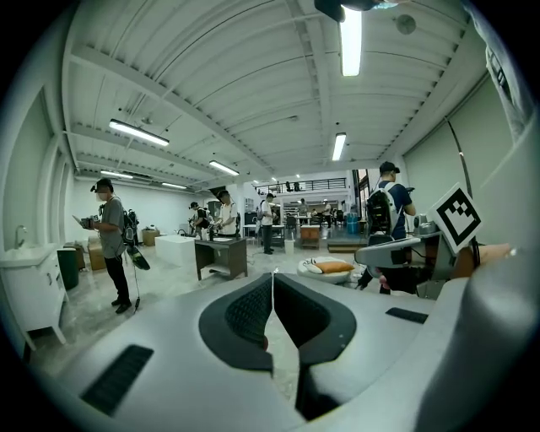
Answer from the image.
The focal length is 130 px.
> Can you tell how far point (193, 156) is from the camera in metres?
3.20
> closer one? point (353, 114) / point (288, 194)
point (353, 114)
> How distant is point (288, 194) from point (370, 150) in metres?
4.06
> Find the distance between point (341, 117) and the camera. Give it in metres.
1.88
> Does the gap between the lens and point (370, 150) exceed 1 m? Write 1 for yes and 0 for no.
1
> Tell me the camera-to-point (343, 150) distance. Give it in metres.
3.13
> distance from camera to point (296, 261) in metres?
3.07
